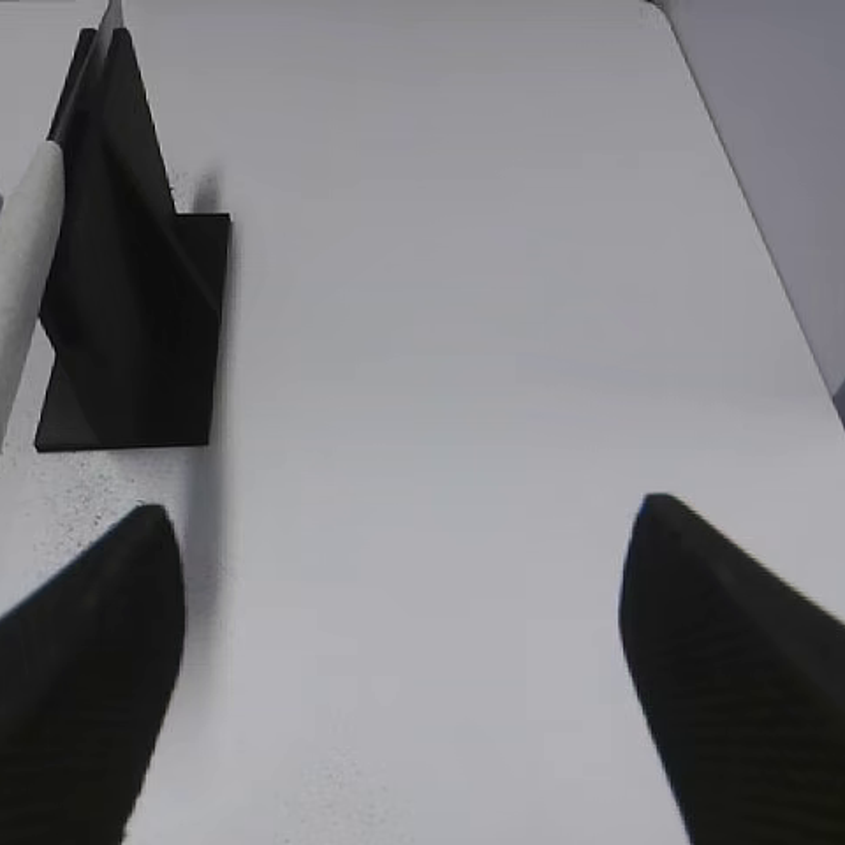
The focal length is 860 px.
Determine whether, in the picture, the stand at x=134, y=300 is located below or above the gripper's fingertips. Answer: above
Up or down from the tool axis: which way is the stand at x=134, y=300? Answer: down
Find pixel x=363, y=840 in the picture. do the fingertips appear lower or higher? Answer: higher
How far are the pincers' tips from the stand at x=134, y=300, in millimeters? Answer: 298 millimeters
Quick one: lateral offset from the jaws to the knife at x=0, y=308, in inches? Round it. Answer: left by 5 inches
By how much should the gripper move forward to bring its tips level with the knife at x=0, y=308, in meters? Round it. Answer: 0.15 meters
